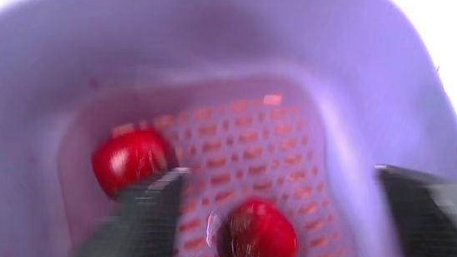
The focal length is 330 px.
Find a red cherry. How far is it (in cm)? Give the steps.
Position in the image: (134, 155)
Edges: (96, 176), (165, 141)
Size in the image = √((165 - 96)² + (176 - 141)²) = 77 px
Physical size ≈ 2.9 cm
Distance = focal length · physical size / size in the image = 330 · 2.9 / 77 = 12.4 cm
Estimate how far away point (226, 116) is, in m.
0.150
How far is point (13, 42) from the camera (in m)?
0.088
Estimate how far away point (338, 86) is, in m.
0.148
